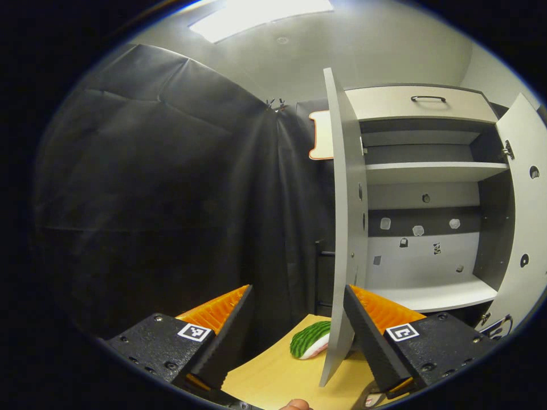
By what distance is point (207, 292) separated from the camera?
0.488m

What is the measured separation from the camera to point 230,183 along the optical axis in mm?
649

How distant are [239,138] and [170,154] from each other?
340 mm

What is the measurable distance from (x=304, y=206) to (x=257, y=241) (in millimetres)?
298

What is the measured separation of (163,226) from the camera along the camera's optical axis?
41.2 centimetres

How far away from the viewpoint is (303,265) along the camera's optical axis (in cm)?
86.2

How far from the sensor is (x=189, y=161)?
0.496 meters

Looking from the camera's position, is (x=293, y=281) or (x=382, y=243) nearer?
(x=382, y=243)

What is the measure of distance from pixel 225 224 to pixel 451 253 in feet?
2.836

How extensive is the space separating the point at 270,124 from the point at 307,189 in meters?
0.483

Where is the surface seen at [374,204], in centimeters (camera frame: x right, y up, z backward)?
(38.3, 0.2, -61.9)

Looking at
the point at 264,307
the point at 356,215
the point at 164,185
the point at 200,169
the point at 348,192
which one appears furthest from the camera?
the point at 264,307

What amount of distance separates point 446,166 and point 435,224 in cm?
31.7

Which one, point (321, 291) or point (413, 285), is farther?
point (321, 291)

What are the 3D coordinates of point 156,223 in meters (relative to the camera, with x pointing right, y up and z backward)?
(-0.301, -0.051, -0.396)

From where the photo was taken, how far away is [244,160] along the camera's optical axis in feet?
2.388

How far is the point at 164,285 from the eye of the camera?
378mm

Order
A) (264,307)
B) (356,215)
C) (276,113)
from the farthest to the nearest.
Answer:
(276,113) > (264,307) > (356,215)

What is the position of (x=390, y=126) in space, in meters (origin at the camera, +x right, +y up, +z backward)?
(0.349, 0.283, -0.425)

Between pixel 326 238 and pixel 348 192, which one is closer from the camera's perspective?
pixel 348 192

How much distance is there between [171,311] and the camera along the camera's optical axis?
364 mm

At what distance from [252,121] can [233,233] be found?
0.588 m

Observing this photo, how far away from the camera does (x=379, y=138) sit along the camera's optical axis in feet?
1.758
